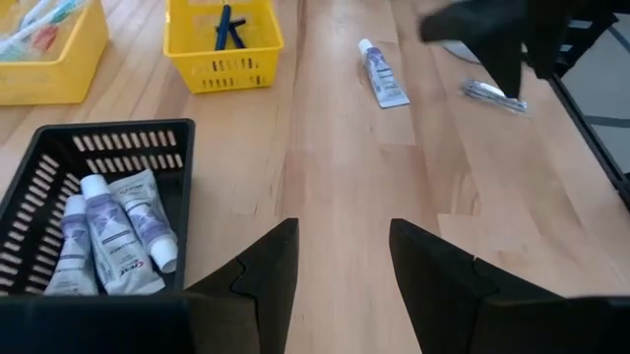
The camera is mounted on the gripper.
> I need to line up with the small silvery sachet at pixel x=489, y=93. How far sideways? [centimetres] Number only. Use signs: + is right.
19.5
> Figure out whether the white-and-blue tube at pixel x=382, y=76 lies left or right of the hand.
right
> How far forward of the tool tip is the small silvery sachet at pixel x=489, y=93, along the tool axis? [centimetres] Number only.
29.7
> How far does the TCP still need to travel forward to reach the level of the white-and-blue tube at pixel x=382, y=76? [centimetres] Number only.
29.3
